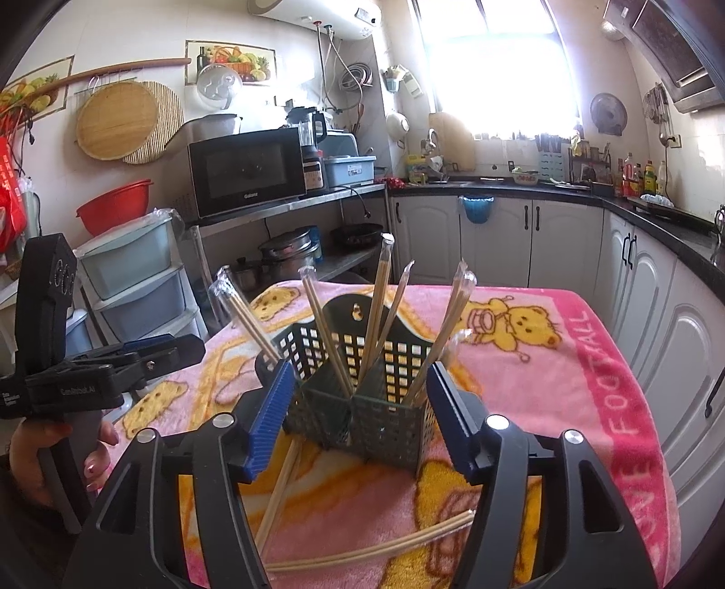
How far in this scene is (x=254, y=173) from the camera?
32.19 inches

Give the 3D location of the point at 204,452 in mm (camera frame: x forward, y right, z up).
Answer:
(64, -46, -46)

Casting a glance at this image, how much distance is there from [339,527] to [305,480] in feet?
0.224

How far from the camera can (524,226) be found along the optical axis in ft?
4.031

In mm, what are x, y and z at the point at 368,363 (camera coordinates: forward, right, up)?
(255, 8, -61)

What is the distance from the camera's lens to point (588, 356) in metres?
0.320

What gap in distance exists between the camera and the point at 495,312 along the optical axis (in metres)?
0.498

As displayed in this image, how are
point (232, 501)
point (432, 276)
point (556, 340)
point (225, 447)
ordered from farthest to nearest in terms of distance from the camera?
point (432, 276), point (556, 340), point (225, 447), point (232, 501)

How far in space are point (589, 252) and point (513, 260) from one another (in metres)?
0.452

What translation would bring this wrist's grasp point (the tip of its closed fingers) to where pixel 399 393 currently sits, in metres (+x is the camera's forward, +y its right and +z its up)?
(0.161, 0.043, -0.067)

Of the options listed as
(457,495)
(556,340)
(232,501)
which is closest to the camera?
(232,501)

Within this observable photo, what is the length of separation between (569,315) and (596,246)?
102.5 cm

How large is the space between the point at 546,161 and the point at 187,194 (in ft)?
6.545

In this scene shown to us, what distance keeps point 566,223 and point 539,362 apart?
117.0cm

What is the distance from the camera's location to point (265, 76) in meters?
1.124

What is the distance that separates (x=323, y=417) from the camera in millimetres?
261

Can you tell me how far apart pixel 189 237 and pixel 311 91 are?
1.333 metres

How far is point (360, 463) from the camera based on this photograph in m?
0.262

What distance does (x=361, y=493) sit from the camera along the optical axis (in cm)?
22.8

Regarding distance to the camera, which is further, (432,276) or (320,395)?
(432,276)

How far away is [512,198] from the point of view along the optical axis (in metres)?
1.211

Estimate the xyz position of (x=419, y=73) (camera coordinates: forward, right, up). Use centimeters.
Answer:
(157.5, 45.5, 171.6)

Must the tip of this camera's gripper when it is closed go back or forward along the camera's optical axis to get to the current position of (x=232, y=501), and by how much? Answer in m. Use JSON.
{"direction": "back", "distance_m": 0.080}

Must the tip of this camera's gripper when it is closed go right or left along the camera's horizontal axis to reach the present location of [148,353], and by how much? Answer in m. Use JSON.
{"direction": "left", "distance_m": 0.117}

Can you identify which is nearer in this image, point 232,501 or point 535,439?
point 232,501

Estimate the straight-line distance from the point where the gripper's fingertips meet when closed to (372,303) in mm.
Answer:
125

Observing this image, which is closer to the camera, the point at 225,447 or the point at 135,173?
the point at 225,447
